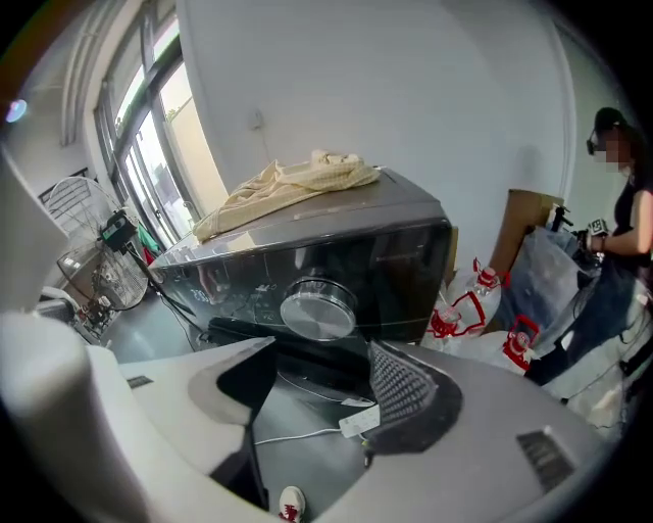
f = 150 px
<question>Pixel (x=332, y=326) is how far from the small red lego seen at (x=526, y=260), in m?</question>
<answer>small red lego not found</answer>
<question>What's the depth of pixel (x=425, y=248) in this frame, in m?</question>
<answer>0.088m</answer>
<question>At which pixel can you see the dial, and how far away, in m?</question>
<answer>(x=318, y=311), 0.110m</answer>
